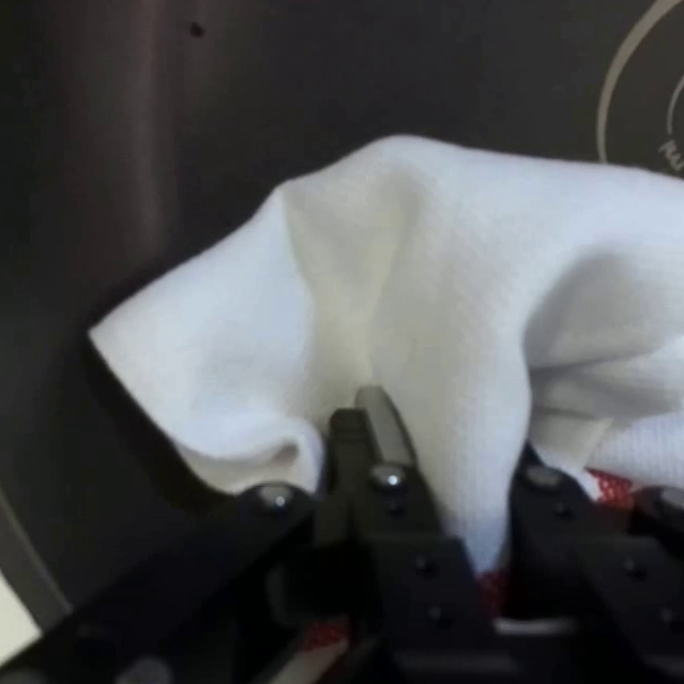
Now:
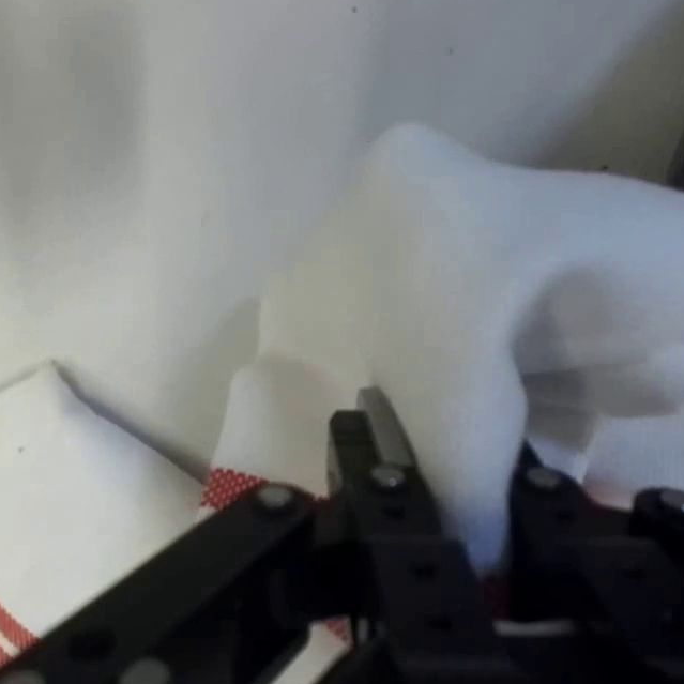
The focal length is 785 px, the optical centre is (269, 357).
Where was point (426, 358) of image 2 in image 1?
moved
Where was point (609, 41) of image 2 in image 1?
out of view
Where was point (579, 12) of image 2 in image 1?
out of view
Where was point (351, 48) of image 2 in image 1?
out of view
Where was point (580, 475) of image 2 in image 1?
moved
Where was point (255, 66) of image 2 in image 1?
out of view
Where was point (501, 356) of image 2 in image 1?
moved
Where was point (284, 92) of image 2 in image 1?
out of view
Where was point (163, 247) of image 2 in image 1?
out of view
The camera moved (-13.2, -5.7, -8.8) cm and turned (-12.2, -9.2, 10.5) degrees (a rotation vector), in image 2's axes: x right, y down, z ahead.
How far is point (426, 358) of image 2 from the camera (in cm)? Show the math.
In image 1: it moved, so can't triangulate
Depth by eye ≈ 13.7 cm
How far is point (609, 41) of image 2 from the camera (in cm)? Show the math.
In image 1: out of view, so can't triangulate
Depth by eye ≈ 21.0 cm
